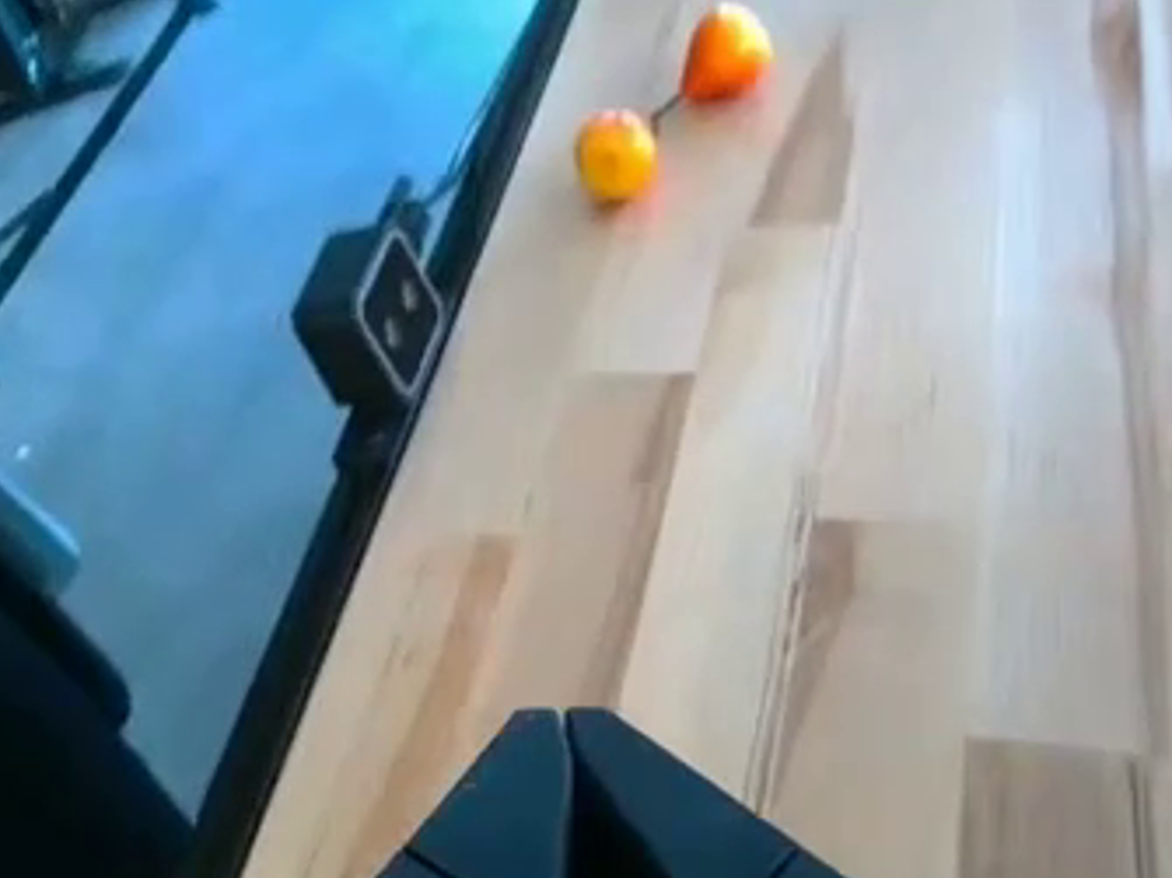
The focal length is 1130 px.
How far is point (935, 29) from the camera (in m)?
0.438
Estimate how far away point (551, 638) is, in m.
0.332
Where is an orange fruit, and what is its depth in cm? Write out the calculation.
Pixel: (732, 47)
Edges: (727, 5), (727, 96)
Span in the image = 96 - 5 = 91 px
True span: about 3.3 cm
Depth = focal length * true span / span in the image = 1130 * 3.3 / 91 = 41.0 cm
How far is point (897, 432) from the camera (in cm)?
33.6
